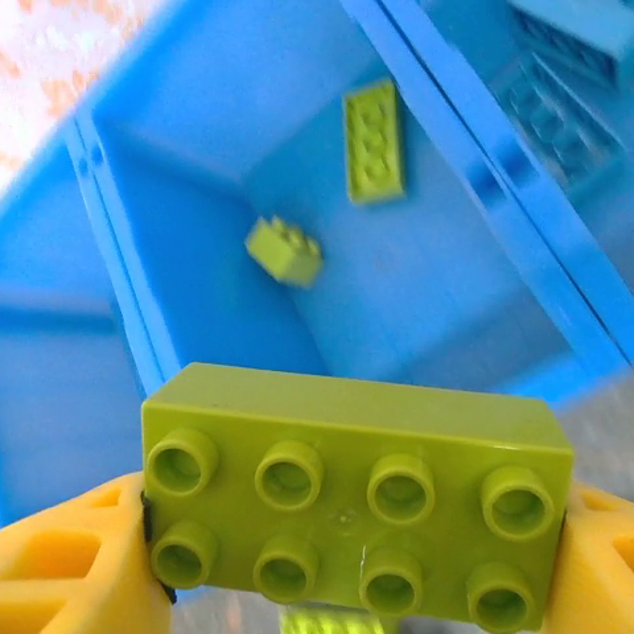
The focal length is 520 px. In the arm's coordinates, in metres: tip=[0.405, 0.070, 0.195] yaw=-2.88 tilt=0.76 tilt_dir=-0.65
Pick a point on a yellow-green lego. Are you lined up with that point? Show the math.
Yellow-green lego: pixel (355, 509)
Spot straight below the gripper: (360, 506)
Offset right in the picture ≈ 0.008 m
Offset up in the picture ≈ 0.004 m
Picture right, in the arm's axes = (cos(yaw), sin(yaw)) = (cos(-2.88), sin(-2.88)) = (-0.966, -0.259)
Picture up, in the arm's axes = (-sin(yaw), cos(yaw)) = (0.259, -0.966)
Move = offset right × picture right + offset up × picture up = 0.008 × (-0.966, -0.259) + 0.004 × (0.259, -0.966) = (-0.007, -0.006) m
Goal = tip + move = (0.405, 0.070) + (-0.007, -0.006) = (0.398, 0.064) m
Distance to move = √((-0.007)² + (-0.006)²) = 0.009 m
Lined up (within 0.02 m)? 0.009 < 0.02, so yes
